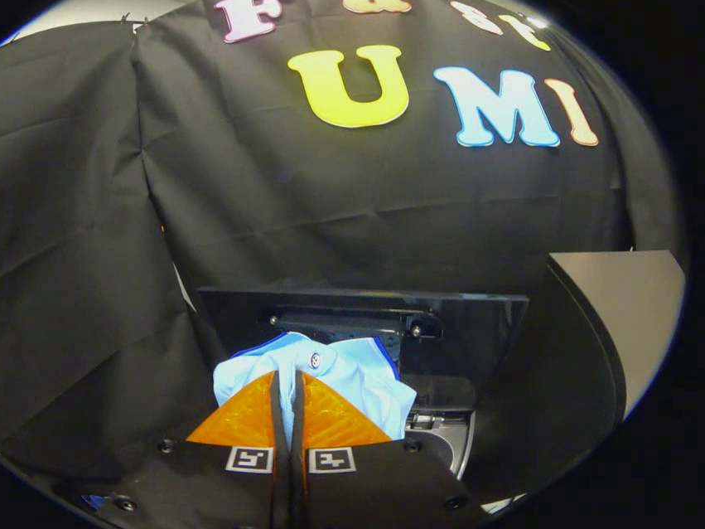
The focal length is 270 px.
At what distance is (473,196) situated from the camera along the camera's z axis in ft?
2.241

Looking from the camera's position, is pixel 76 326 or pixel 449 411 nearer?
pixel 449 411

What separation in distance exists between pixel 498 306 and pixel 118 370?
2.749 ft

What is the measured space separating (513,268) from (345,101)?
0.743 meters

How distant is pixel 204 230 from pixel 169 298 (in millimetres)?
255

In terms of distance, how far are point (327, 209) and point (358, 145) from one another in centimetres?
22.2

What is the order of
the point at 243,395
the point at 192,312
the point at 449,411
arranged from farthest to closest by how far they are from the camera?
the point at 192,312, the point at 449,411, the point at 243,395

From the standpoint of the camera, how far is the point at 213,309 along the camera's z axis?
0.273 meters

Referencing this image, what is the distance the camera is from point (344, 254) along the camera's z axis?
0.764 metres

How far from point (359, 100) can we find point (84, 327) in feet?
3.299

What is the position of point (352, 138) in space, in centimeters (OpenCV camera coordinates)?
(1.7, -38.5, 64.7)

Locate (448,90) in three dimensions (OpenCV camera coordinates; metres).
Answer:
(0.318, -0.555, 0.566)

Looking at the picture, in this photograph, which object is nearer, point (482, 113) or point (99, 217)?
point (99, 217)

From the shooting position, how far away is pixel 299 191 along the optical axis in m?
0.685

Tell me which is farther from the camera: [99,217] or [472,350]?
[99,217]

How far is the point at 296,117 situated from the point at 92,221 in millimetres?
633

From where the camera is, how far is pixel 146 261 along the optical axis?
56.7 centimetres

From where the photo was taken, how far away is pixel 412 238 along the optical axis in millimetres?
743

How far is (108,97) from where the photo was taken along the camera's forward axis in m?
0.355

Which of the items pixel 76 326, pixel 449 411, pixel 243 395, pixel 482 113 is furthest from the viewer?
pixel 482 113

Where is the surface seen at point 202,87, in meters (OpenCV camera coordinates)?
(-0.382, -0.584, 0.497)

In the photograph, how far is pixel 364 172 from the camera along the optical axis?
683 millimetres

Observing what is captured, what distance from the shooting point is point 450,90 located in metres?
0.565
